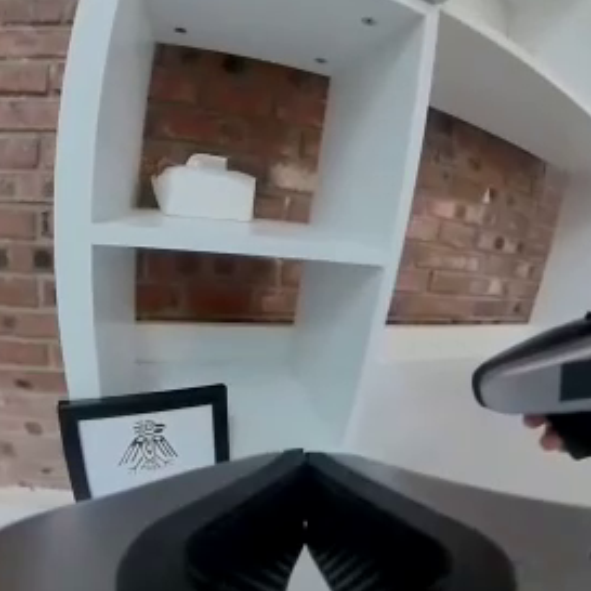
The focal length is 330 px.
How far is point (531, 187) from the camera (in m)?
0.797
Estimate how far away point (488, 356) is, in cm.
77.4
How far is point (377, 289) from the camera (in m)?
0.321
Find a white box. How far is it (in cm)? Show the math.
Location: (204, 189)
Endpoints: (152, 182), (253, 190)
Apparent size = √((253 - 152)² + (190 - 182)²) = 101 px
True size ≈ 11.6 cm
Depth = focal length × true size / apparent size = 330 × 11.6 / 101 = 37.9 cm
